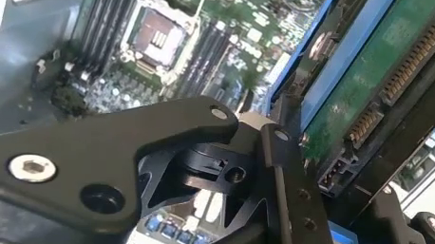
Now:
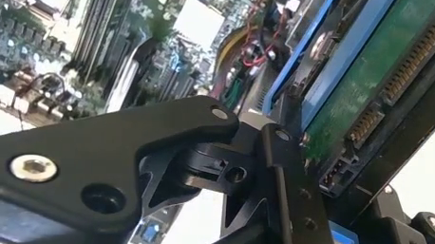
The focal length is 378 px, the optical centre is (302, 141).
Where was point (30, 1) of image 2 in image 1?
[138, 55]
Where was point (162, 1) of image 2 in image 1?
[257, 56]
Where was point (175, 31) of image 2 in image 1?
[265, 81]
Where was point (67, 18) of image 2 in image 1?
[169, 70]
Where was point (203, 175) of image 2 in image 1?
on the gripper
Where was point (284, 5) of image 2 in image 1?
hidden
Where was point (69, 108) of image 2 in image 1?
hidden
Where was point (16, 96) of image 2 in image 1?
hidden
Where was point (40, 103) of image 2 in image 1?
hidden
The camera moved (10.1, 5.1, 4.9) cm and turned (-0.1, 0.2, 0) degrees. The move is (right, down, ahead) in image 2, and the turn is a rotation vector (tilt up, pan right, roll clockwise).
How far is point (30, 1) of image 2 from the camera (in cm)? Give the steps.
Match in image 1: (138, 55)
Lens distortion: small
Without the rotation = (138, 55) rotated by (0.1, -0.2, 0) degrees = (136, 54)
Parallax in x = 136 - 30 = 106 px
Pixels from centre = 136 - 302 = -166 px
Depth = (focal length * move right - pixels from centre * move ahead) / parallax = (378 * 10.1 - (-166) * 4.9) / 106 = (3817.8 - (-813.4)) / 106 = 4631.2 / 106 = 43.7 cm
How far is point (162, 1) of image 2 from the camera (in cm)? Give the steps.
Match in image 1: (257, 56)
Lens distortion: small
Without the rotation = (257, 56) rotated by (0.1, -0.2, 0) degrees = (256, 55)
Parallax in x = 256 - 162 = 94 px
Pixels from centre = 256 - 302 = -46 px
Depth = (focal length * move right - pixels from centre * move ahead) / parallax = (378 * 10.1 - (-46) * 4.9) / 94 = (3817.8 - (-225.4)) / 94 = 4043.2 / 94 = 43.0 cm
